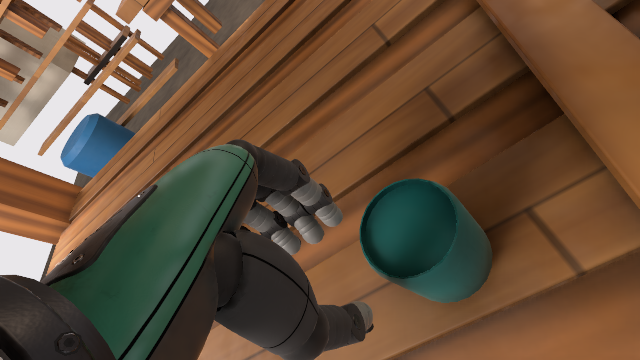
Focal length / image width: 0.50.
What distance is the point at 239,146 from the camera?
13.7cm

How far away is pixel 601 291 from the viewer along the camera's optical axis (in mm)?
167

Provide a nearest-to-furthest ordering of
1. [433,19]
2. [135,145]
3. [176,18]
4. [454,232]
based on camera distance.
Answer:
[454,232] < [433,19] < [135,145] < [176,18]

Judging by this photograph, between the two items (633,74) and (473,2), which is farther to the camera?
(473,2)

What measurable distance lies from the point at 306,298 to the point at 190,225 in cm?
4.6

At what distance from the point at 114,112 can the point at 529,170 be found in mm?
5540

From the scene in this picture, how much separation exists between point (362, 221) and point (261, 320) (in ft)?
0.34

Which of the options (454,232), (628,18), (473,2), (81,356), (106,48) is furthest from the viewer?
(106,48)

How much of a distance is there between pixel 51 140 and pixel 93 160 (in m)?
0.69

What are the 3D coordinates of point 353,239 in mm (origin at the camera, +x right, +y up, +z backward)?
(28, -50, -273)

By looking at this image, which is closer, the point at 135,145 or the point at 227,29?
the point at 135,145

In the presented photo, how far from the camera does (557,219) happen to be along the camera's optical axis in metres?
0.18

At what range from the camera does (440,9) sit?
0.33 m

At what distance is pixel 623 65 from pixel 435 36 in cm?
16.2

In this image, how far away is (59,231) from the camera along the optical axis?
2.615 ft

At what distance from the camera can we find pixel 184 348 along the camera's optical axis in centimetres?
7.4

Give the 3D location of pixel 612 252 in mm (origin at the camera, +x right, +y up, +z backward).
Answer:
(148, -37, -165)

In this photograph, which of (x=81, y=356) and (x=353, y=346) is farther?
(x=353, y=346)

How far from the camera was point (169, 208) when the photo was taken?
92mm

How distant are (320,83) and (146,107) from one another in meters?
4.03

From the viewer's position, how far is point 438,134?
26.7 centimetres

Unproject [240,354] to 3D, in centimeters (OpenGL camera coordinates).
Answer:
(-6.9, -15.2, -28.4)

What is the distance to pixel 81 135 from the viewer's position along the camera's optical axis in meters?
2.20
